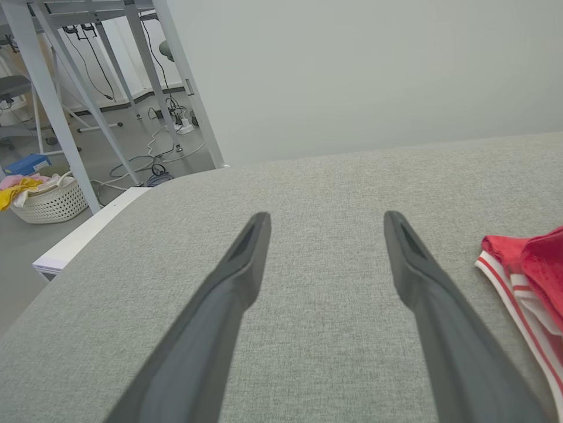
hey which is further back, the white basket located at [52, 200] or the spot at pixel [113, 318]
the white basket located at [52, 200]
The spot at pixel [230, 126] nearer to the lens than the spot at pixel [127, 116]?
yes
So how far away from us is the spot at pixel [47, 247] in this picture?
approximately 113.7 centimeters
